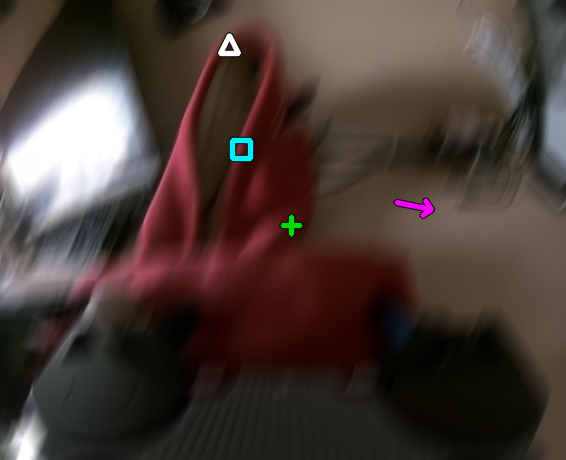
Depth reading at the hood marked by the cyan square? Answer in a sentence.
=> The picture puts the hood marked by the cyan square at a depth of 9 inches.
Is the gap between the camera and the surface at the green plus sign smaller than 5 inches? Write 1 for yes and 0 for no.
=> 0
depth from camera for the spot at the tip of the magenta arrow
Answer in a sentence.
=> The spot at the tip of the magenta arrow is at a depth of 9 inches.
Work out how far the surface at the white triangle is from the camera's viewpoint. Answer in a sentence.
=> The distance from the camera to the surface at the white triangle is 7 inches.
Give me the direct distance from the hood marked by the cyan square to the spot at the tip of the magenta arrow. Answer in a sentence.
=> The segment joining the hood marked by the cyan square and the spot at the tip of the magenta arrow has a length of 7 inches.
